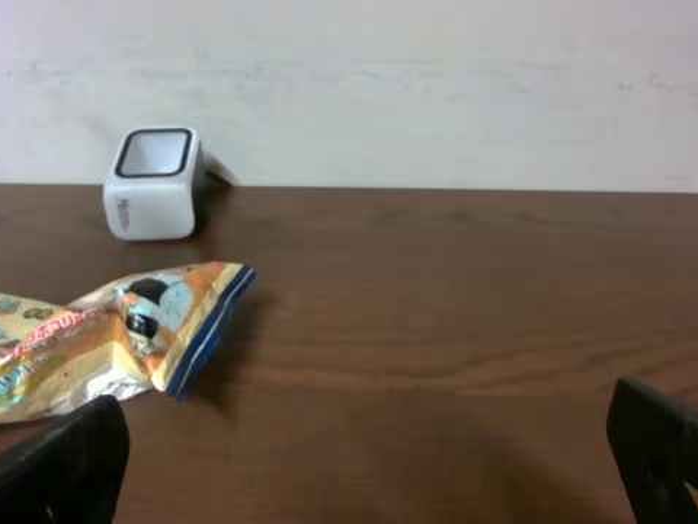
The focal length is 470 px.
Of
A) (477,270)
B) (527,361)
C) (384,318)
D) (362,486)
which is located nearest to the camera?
(362,486)

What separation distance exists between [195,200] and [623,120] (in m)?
0.498

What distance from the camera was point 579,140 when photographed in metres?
0.562

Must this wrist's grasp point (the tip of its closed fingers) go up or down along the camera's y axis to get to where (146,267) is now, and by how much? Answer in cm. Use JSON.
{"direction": "up", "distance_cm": 3.0}

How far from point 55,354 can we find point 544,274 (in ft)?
1.301

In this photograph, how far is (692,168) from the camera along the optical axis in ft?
1.875

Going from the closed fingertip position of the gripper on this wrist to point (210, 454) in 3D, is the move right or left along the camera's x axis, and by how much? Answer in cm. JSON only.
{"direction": "left", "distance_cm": 8.4}

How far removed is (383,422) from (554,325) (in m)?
0.172

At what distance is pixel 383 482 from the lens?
26.3 cm

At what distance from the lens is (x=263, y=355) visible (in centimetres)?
35.2

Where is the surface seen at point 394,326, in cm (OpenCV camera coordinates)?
(3.7, 5.2, 37.8)

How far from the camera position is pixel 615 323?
1.239 ft

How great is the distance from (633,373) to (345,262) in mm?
256

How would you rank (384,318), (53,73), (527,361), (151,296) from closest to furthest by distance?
1. (151,296)
2. (527,361)
3. (384,318)
4. (53,73)

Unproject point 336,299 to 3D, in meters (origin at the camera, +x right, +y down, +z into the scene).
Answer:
(-0.010, 0.032, 0.409)

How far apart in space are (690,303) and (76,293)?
0.538 metres

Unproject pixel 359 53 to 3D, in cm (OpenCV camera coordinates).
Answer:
(1.3, -23.4, 52.6)

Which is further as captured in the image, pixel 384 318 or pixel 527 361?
pixel 384 318

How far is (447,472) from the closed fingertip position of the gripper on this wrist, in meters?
0.201

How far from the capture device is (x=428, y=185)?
23.79 inches

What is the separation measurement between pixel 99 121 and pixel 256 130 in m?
0.195

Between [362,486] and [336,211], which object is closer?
[362,486]

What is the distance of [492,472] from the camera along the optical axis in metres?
0.267

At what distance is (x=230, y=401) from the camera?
1.035 feet

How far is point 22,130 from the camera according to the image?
0.596m

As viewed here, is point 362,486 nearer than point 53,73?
Yes

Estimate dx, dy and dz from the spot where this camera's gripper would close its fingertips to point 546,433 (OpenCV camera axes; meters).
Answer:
(0.121, 0.072, 0.195)
